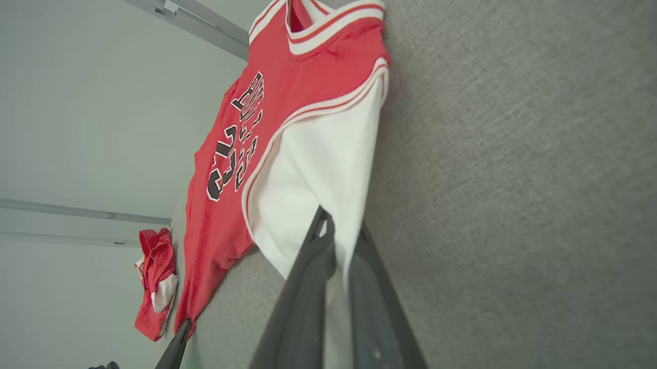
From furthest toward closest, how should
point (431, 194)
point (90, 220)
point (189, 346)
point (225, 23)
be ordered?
point (90, 220), point (225, 23), point (189, 346), point (431, 194)

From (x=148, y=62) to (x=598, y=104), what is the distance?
818 mm

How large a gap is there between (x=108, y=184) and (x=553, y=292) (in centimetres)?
129.3

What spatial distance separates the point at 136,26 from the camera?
1.812 feet

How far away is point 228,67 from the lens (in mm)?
680

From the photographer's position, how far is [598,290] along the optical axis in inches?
3.02

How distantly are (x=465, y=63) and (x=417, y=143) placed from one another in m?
0.043

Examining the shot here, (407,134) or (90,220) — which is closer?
(407,134)

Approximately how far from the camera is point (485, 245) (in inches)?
4.01

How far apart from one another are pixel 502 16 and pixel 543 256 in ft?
0.338

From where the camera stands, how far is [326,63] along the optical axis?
0.568 feet

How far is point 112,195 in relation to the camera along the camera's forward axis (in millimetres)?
1033

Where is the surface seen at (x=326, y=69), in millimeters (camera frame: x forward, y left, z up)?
(170, 0, 77)

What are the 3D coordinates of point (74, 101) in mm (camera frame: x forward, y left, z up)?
(665, 693, 228)

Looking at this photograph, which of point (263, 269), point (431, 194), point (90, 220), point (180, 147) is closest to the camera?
point (431, 194)

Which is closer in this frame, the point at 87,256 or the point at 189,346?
the point at 189,346

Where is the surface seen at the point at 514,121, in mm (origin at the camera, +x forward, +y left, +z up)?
(100, -76, 25)

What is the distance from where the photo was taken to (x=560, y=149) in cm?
8.8

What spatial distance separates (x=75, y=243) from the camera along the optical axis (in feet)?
3.115

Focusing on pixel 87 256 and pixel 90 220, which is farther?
pixel 90 220

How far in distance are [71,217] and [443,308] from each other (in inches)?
56.58

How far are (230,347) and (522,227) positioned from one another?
0.276m

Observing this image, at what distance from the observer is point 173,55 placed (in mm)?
624
